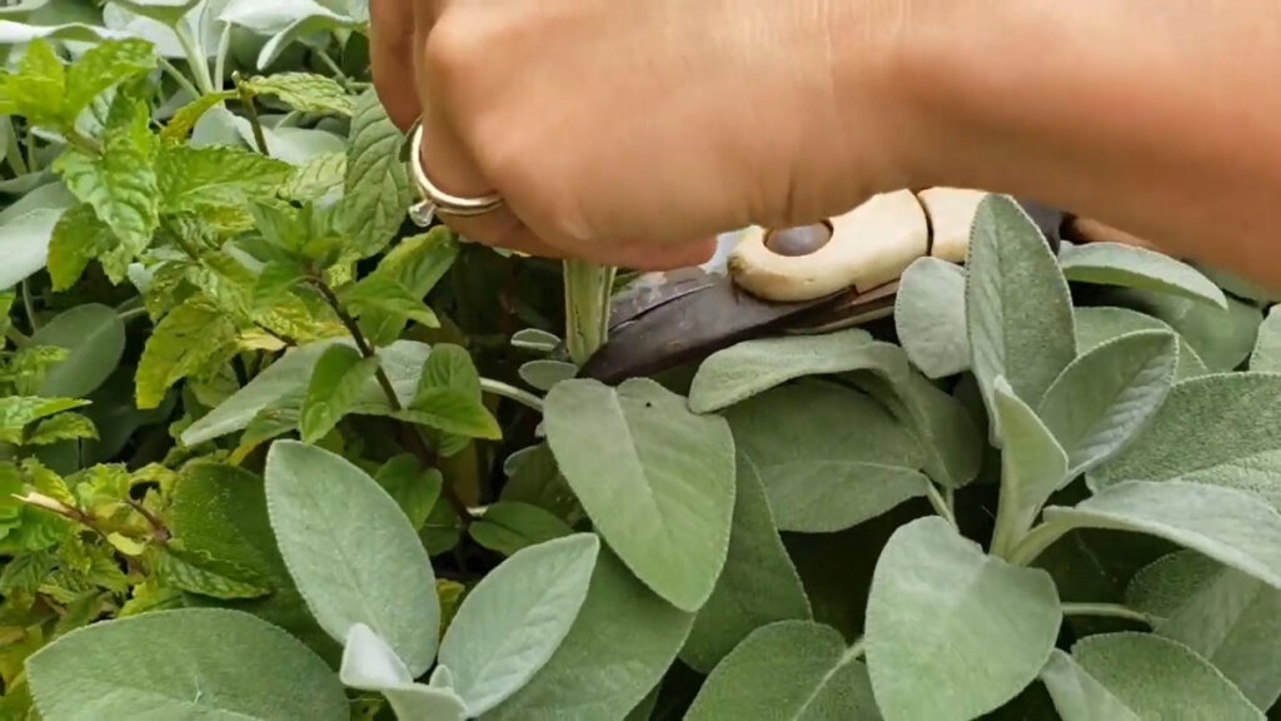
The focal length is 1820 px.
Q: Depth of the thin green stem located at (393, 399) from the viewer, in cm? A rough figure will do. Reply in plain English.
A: The range from the camera to the thin green stem located at (393, 399) is 44 centimetres.
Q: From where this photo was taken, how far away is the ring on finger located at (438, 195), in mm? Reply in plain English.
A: The depth of the ring on finger located at (438, 195) is 404 millimetres.
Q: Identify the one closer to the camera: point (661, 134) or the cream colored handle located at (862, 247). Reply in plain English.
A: Weighing point (661, 134) against the cream colored handle located at (862, 247) for camera distance, the nearer is point (661, 134).
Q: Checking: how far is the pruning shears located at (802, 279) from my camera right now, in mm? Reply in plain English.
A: Measured from the camera, the pruning shears located at (802, 279) is 463 millimetres away.
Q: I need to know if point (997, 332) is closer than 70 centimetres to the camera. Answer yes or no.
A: yes
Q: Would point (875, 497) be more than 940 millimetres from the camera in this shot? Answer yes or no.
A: no
